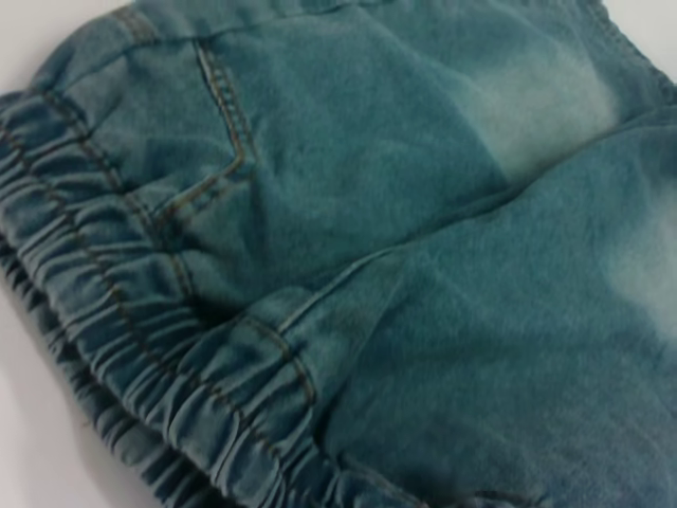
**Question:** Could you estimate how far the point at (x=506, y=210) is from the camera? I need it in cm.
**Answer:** Roughly 29.2 cm from the viewpoint.

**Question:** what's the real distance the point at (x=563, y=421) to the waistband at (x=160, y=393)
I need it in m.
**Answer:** Approximately 0.161 m.

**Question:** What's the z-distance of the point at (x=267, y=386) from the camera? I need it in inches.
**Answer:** About 7.5 in from the camera.

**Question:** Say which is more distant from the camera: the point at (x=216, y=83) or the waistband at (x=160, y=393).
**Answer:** The point at (x=216, y=83) is farther.

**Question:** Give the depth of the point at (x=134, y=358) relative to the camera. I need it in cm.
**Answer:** 18.3 cm or so.

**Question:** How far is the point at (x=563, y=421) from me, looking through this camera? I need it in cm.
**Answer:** 25.7 cm.

